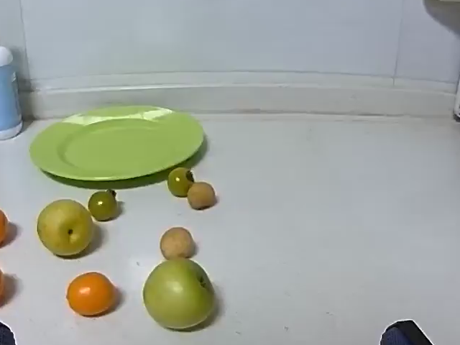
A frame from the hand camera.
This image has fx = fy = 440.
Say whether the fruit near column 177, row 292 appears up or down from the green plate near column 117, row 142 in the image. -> down
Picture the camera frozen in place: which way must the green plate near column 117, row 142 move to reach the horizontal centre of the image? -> right
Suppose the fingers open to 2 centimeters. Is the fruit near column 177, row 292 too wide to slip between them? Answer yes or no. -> yes
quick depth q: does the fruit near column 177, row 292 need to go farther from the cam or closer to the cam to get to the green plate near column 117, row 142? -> farther
